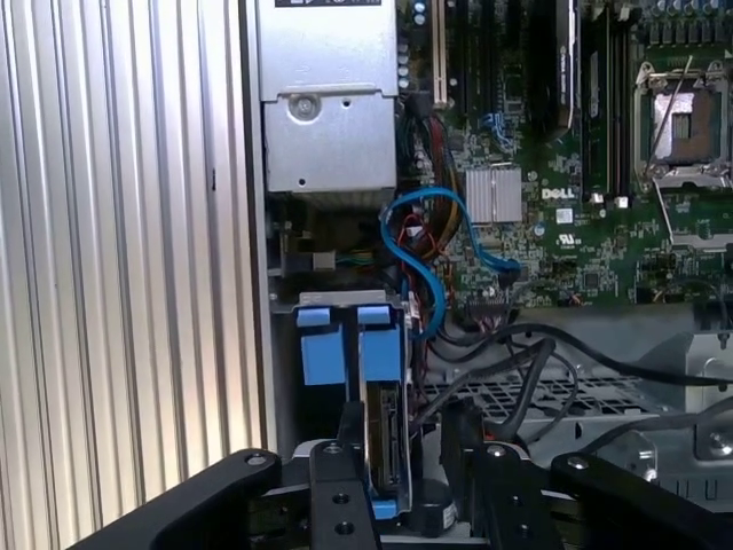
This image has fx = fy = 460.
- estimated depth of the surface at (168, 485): 398 mm.
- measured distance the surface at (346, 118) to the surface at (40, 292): 331 mm.
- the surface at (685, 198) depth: 367 mm.
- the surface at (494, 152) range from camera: 360 mm.
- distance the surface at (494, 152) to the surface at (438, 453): 231 mm.
